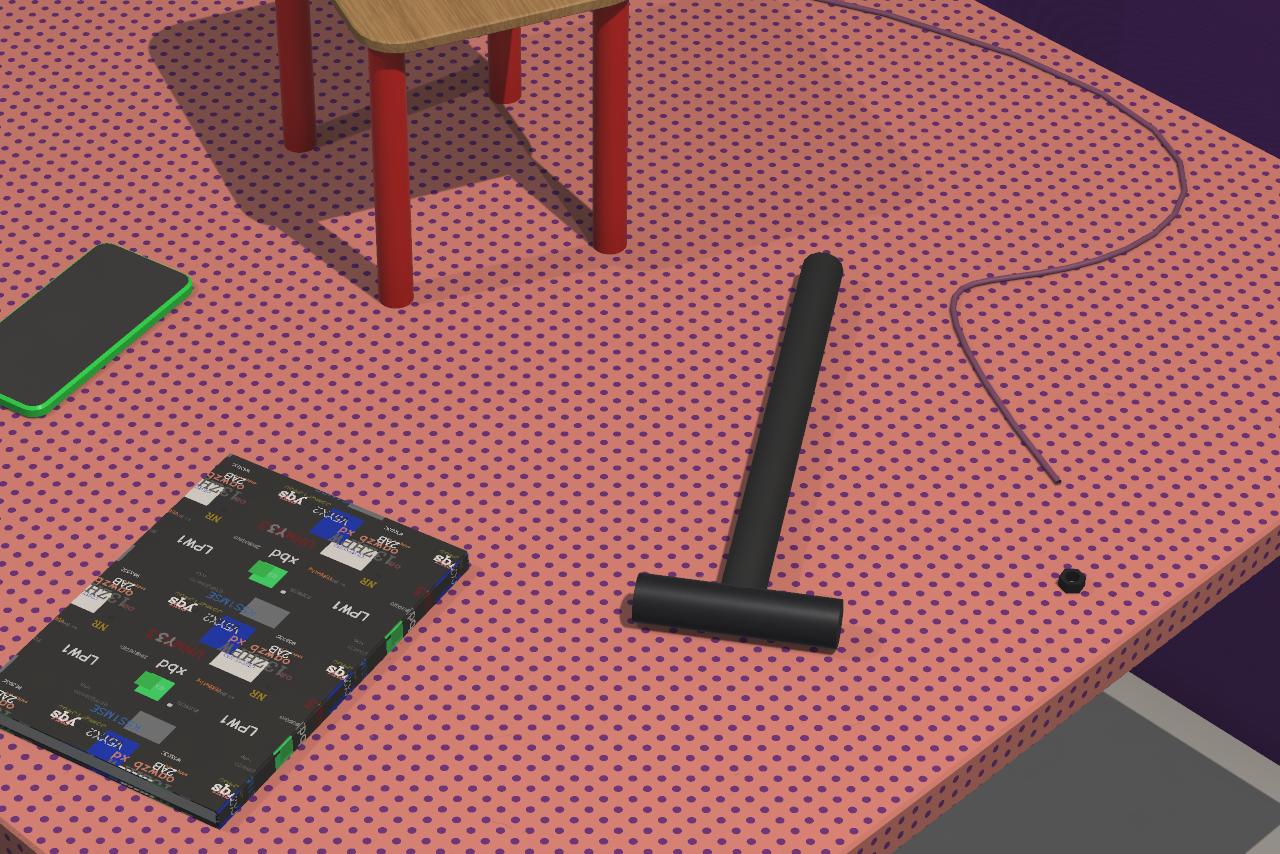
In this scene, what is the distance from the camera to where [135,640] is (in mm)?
2038

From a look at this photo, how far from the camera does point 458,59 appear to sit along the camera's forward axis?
2.479m

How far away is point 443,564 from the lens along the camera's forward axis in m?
2.086

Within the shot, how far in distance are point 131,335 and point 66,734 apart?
1.107 feet

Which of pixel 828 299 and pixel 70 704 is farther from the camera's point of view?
pixel 828 299

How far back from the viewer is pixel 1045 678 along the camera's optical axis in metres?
2.040

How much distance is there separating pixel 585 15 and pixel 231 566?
23.03 inches

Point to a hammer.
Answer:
(764, 501)

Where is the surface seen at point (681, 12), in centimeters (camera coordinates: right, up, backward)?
(2.7, 27.1, -252.2)

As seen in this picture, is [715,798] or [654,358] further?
[654,358]

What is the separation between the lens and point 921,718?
2016mm

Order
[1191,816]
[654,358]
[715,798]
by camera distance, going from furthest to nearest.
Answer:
[1191,816], [654,358], [715,798]

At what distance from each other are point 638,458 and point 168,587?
28.1 centimetres

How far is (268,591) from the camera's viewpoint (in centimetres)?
206.8

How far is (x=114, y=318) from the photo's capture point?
225.6 centimetres

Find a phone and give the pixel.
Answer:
(82, 324)

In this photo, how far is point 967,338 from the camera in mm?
2262

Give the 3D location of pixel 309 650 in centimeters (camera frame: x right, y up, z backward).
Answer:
(-17.4, -11.8, -203.3)

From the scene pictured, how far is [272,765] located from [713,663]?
24.3 cm
